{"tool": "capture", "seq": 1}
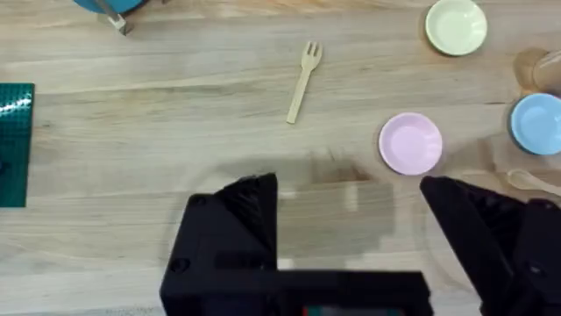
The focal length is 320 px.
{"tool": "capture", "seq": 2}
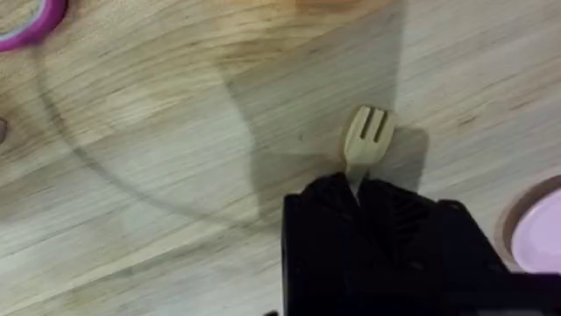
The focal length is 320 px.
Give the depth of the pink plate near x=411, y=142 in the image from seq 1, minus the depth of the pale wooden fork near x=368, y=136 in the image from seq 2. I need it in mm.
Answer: 204
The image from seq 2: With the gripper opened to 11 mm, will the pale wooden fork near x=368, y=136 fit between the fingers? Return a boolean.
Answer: false
